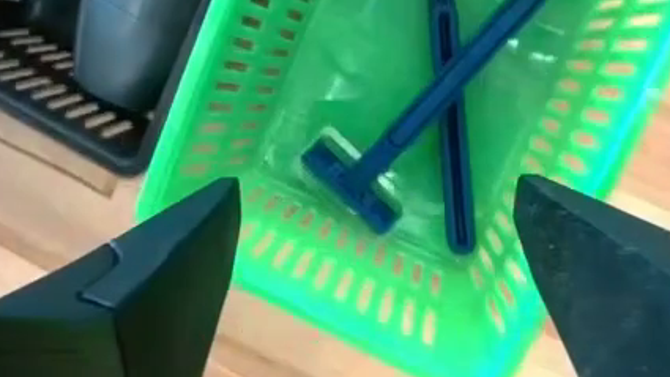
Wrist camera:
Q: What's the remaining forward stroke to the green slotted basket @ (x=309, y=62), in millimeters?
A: 92
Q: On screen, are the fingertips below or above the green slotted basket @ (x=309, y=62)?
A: Below.
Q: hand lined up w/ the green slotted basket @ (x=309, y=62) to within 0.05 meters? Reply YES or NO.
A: YES.
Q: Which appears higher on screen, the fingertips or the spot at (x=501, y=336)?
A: The fingertips.
